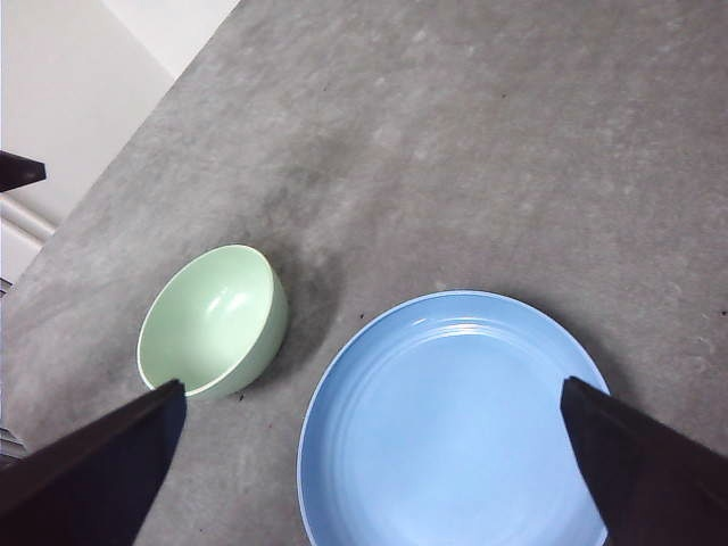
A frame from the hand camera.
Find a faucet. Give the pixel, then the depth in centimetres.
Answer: Faucet not visible.
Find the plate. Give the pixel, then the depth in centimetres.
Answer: [455, 432], 33 cm
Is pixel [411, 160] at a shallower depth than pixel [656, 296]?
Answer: No.
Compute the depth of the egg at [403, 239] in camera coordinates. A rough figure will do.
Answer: Not visible.
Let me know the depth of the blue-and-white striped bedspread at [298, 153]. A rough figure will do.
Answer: Not in the image.
